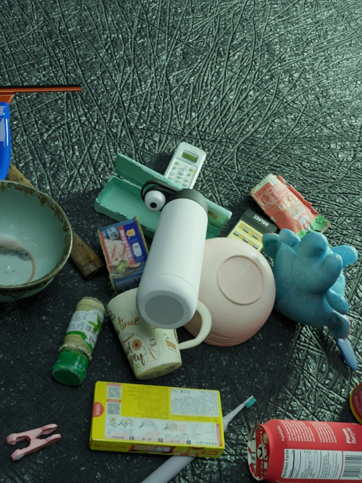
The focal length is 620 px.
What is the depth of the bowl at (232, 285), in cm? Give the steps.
Edge pixels: (234, 238), (234, 346)
Physical size across the view ~ 14.3 cm
Apparent size = 346 - 238 = 108 px
Depth = focal length * physical size / apparent size = 620 * 14.3 / 108 = 82.1 cm
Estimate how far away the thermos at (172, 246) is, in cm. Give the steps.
Edge pixels: (178, 190), (167, 329)
Physical size across the view ~ 17.4 cm
Apparent size = sqrt((178 - 167)**2 + (329 - 190)**2) = 139 px
Depth = focal length * physical size / apparent size = 620 * 17.4 / 139 = 77.6 cm
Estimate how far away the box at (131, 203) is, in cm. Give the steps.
Edge pixels: (108, 180), (218, 235)
Physical size across the view ~ 17.8 cm
Apparent size = sqrt((218 - 108)**2 + (235 - 180)**2) = 123 px
Depth = focal length * physical size / apparent size = 620 * 17.8 / 123 = 89.7 cm
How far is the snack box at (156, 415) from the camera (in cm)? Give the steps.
Edge pixels: (91, 415), (222, 425)
Physical size across the view ~ 15.3 cm
Apparent size = sqrt((222 - 91)**2 + (425 - 415)**2) = 131 px
Depth = focal length * physical size / apparent size = 620 * 15.3 / 131 = 72.4 cm
